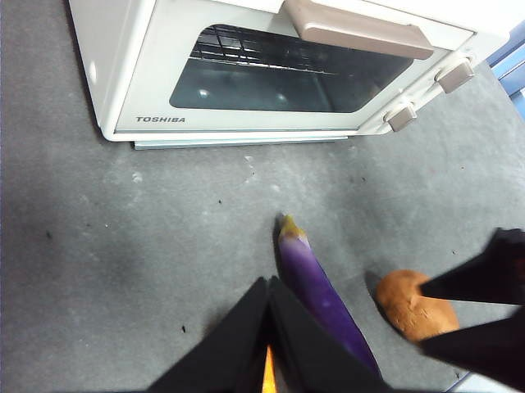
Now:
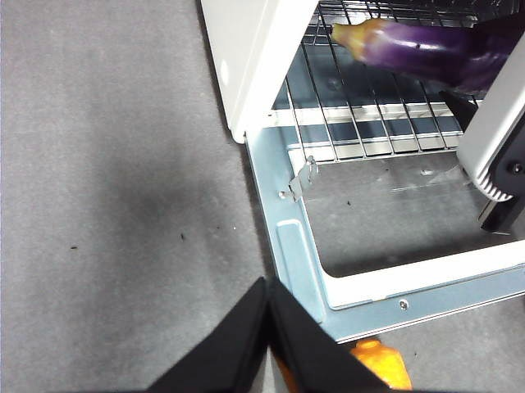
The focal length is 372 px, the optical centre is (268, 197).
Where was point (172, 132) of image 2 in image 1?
[37, 130]
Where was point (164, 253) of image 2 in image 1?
[27, 252]
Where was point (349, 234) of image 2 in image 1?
[221, 228]
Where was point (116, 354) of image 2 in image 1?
out of view
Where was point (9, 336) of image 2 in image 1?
out of view
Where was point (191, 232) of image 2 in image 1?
[58, 230]
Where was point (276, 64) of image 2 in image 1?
[142, 67]
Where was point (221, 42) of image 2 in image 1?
[90, 45]
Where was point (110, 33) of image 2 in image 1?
out of view
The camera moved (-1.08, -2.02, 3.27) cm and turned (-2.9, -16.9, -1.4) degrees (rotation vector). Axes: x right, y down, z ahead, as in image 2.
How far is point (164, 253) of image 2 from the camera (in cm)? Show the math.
In image 1: (27, 252)
Lens distortion: small
Corrected for the turn = (27, 252) rotated by (2.9, 16.9, 1.4) degrees = (161, 223)
Parallax in y = 223 − 253 = -30 px
Pixels from centre = 223 − 197 = 26 px
Depth = (focal length × move down − pixels from centre × move ahead) ÷ parallax = (372 × (-2.02) − 26 × 3.27) ÷ (-30) = (-751.44 − 85.02) ÷ (-30) = -836.46 ÷ (-30) = 27.9 cm
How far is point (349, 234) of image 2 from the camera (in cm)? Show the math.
In image 1: (221, 228)
Lens distortion: small
Corrected for the turn = (221, 228) rotated by (2.9, 16.9, 1.4) degrees = (331, 209)
Parallax in y = 209 − 234 = -25 px
Pixels from centre = 209 − 197 = 12 px
Depth = (focal length × move down − pixels from centre × move ahead) ÷ parallax = (372 × (-2.02) − 12 × 3.27) ÷ (-25) = (-751.44 − 39.24) ÷ (-25) = -790.68 ÷ (-25) = 31.6 cm
